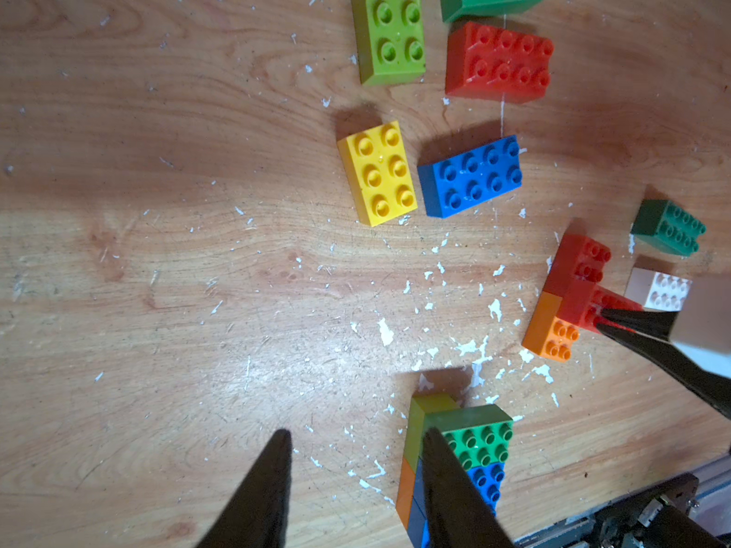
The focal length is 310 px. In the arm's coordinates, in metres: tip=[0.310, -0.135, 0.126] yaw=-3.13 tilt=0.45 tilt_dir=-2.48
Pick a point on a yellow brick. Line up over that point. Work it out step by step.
Yellow brick: at (371, 151)
Going straight down, the gripper lands at: (293, 322)
Error right in the picture ~ 0.041 m
Error up in the picture ~ 0.094 m
Picture right, in the arm's axes = (cos(yaw), sin(yaw)) = (cos(-3.13), sin(-3.13)) = (-1.000, -0.012)
Picture up, in the arm's axes = (-sin(yaw), cos(yaw)) = (0.012, -1.000)
Move = error right * picture right + error up * picture up = 0.041 * (-1.000, -0.012) + 0.094 * (0.012, -1.000) = (-0.040, -0.094) m
Goal = tip + move = (0.310, -0.135) + (-0.040, -0.094) = (0.270, -0.229) m
Length of the move = sqrt((-0.040)**2 + (-0.094)**2) = 0.102 m
Lined up before the move (within 0.02 m)? 0.102 >= 0.02, so no
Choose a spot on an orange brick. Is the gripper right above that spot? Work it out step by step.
Orange brick: at (551, 336)
Going straight down, the gripper lands at: (293, 322)
Error right in the picture ~ 0.199 m
Error up in the picture ~ -0.030 m
Picture right, in the arm's axes = (cos(yaw), sin(yaw)) = (cos(-3.13), sin(-3.13)) = (-1.000, -0.012)
Picture up, in the arm's axes = (-sin(yaw), cos(yaw)) = (0.012, -1.000)
Move = error right * picture right + error up * picture up = 0.199 * (-1.000, -0.012) + (-0.030) * (0.012, -1.000) = (-0.199, 0.028) m
Goal = tip + move = (0.310, -0.135) + (-0.199, 0.028) = (0.111, -0.107) m
Length of the move = sqrt((-0.199)**2 + 0.028**2) = 0.201 m
Lined up (within 0.02 m)? 0.201 >= 0.02, so no
